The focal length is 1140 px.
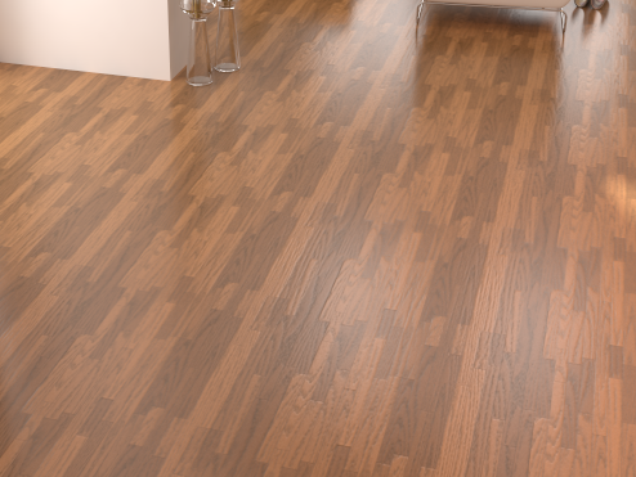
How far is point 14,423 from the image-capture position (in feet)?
12.1

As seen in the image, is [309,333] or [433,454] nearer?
[433,454]

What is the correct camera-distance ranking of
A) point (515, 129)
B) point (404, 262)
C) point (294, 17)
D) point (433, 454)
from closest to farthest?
point (433, 454) < point (404, 262) < point (515, 129) < point (294, 17)

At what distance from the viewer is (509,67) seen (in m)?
6.50

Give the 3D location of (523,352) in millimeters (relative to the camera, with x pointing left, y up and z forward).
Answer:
(-713, -395, 4104)

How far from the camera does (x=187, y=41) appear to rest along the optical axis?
642 centimetres

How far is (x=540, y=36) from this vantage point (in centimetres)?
696

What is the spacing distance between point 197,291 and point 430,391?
1.01 m

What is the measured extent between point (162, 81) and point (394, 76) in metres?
1.29

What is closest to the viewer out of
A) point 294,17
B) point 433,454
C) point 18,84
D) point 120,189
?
point 433,454

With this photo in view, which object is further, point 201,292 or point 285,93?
point 285,93

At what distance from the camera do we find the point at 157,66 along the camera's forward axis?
6.22 metres

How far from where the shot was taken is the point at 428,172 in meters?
5.32

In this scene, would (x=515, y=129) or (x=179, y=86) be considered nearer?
(x=515, y=129)

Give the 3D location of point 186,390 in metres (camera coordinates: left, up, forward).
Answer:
(0.44, -0.51, 3.86)

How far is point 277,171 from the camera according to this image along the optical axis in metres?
5.29

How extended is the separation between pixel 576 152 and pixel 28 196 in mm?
2580

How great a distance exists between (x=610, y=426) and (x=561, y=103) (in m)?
2.66

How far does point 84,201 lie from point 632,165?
8.33 feet

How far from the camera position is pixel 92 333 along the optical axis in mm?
4121

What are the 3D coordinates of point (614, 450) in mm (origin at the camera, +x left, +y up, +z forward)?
(-909, -649, 3670)

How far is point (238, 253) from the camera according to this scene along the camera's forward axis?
4.64 m

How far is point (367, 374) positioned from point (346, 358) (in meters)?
0.11
